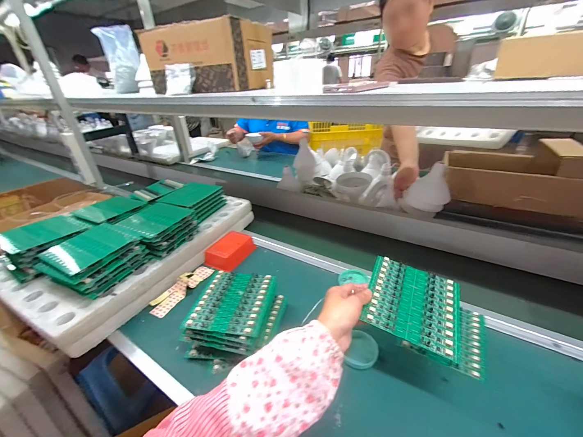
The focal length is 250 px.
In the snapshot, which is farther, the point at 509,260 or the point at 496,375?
the point at 509,260

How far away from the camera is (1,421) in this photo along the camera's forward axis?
59.8 cm

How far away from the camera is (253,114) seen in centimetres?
166.3

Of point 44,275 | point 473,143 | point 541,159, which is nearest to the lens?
point 44,275

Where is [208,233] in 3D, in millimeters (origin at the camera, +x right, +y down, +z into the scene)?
(-234, 42, 696)

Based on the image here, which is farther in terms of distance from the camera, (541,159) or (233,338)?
(541,159)

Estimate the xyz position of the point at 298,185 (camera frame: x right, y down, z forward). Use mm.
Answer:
(27, -128, 976)

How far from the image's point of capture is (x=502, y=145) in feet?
2.747

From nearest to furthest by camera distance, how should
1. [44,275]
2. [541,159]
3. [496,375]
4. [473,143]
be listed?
[496,375], [44,275], [541,159], [473,143]

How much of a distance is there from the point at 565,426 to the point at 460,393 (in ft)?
0.397

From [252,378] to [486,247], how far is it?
68.6 cm

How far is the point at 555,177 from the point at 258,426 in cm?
89.6

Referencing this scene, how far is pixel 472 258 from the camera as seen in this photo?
67.9 cm

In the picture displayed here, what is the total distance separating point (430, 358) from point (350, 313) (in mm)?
208

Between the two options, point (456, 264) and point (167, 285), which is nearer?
point (167, 285)

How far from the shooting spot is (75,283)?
45.5 centimetres

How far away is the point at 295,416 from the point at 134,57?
1.747 metres

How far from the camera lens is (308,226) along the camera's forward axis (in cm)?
84.3

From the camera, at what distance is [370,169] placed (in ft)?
3.333

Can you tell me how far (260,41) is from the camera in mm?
811

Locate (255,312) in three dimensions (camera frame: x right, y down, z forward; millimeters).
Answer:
(-63, 166, 436)

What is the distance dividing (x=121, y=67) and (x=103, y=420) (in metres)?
1.511

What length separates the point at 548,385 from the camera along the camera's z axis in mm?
386
